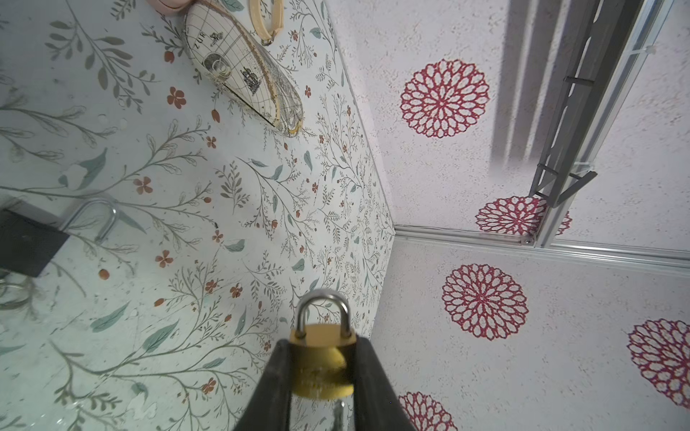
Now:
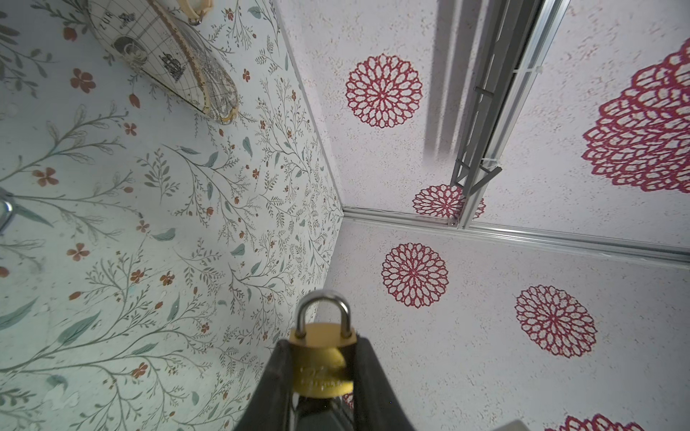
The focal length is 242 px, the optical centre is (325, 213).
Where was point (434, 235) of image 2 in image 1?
[504, 255]
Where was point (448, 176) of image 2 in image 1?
[522, 185]
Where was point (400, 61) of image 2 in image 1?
[463, 65]
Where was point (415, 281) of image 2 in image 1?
[484, 308]
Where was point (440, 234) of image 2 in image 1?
[511, 254]
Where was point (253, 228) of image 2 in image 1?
[312, 243]
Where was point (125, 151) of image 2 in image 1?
[206, 162]
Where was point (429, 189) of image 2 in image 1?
[497, 202]
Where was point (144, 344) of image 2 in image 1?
[213, 358]
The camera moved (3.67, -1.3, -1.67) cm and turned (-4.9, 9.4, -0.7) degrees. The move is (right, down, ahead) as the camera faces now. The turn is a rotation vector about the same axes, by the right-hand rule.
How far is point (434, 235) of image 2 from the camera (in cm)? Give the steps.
In image 1: (504, 255)
Lens distortion: small
Without the rotation = (504, 255) rotated by (4.9, -9.4, 0.7) degrees = (447, 233)
Disparity in x = 447 - 434 = 13 px
Pixels from centre = 447 - 325 = 122 px
Depth = (focal length * move right - pixels from centre * move ahead) / disparity = (242 * 3.67 - 122 * (-1.67)) / 13 = (888.14 - (-203.74)) / 13 = 1091.88 / 13 = 84.0 cm
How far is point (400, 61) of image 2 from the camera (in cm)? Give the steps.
In image 1: (463, 65)
Lens distortion: small, but non-square pixels can throw off triangulation
Depth: about 48.5 cm
